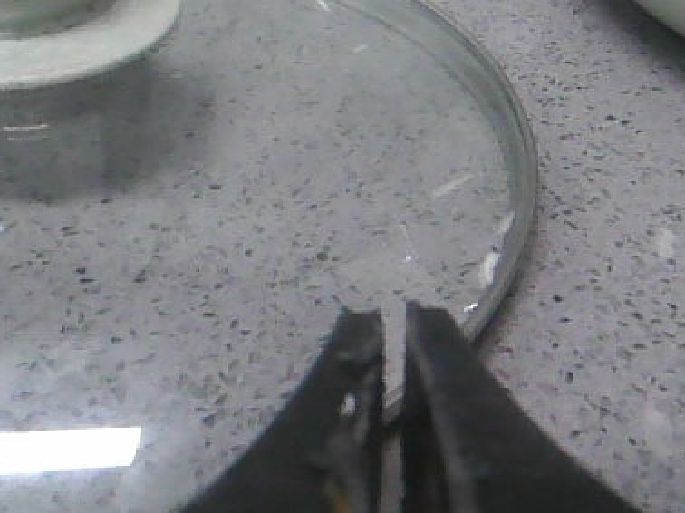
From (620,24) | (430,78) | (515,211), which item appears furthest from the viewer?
(620,24)

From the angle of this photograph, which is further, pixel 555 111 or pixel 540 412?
pixel 555 111

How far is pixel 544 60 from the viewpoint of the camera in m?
0.276

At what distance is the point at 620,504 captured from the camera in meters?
0.070

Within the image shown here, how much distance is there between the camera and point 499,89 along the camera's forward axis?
25.7 cm

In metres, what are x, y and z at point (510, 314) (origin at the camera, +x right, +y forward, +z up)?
(0.035, 0.189, -0.012)

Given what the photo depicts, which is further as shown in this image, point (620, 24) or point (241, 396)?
point (620, 24)

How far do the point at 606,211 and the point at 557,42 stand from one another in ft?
0.293

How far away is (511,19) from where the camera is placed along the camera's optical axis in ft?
0.975

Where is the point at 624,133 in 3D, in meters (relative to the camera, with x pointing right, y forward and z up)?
(0.079, 0.246, 0.034)

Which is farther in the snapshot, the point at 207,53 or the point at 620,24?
the point at 620,24

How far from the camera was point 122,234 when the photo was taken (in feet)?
0.658

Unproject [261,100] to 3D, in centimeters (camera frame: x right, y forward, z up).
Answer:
(-2.2, 24.6, 4.3)

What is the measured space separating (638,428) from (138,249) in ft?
0.357

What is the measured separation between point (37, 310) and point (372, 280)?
0.067m

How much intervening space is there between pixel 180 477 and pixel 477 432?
0.282 feet

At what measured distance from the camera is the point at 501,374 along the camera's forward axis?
0.177 m

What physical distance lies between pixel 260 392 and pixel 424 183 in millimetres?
76

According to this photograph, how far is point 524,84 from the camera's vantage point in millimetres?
264

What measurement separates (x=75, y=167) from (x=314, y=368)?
0.458 ft

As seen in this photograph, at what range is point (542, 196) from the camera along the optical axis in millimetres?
221

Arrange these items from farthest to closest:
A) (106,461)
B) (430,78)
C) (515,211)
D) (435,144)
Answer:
(430,78) > (435,144) > (515,211) > (106,461)

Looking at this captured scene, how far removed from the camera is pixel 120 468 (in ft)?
0.515
